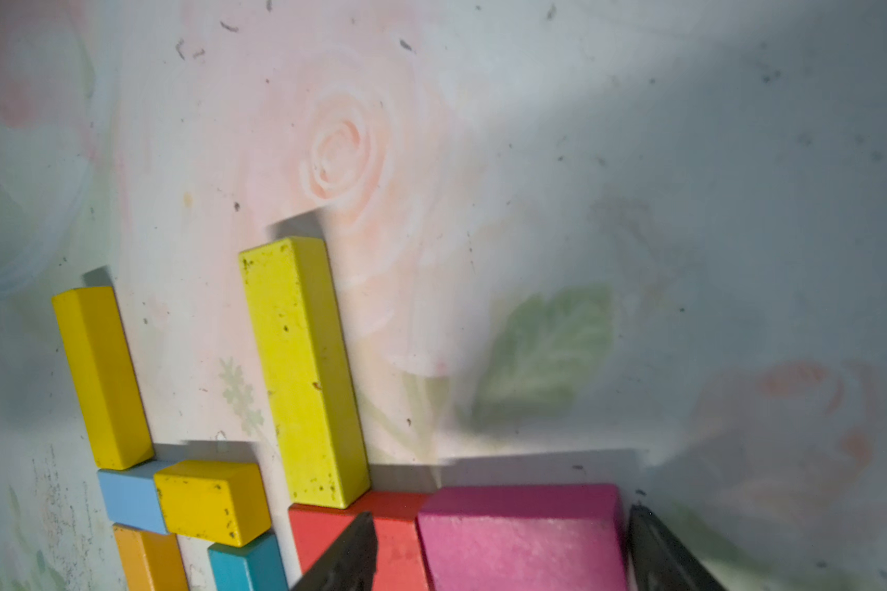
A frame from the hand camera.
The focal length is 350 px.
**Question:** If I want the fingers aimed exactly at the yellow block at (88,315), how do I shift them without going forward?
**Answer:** Left 21 cm, up 1 cm.

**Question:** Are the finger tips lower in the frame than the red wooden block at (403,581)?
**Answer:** No.

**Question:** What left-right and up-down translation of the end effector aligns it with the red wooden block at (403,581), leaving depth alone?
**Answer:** Left 3 cm, down 4 cm.

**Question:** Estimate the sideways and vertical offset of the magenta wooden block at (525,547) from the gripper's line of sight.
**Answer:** Right 1 cm, down 1 cm.

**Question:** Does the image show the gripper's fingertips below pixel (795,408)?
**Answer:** Yes.

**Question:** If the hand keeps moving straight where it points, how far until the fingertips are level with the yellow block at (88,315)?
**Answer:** 10 cm.

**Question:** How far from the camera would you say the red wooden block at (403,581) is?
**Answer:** 12 cm.

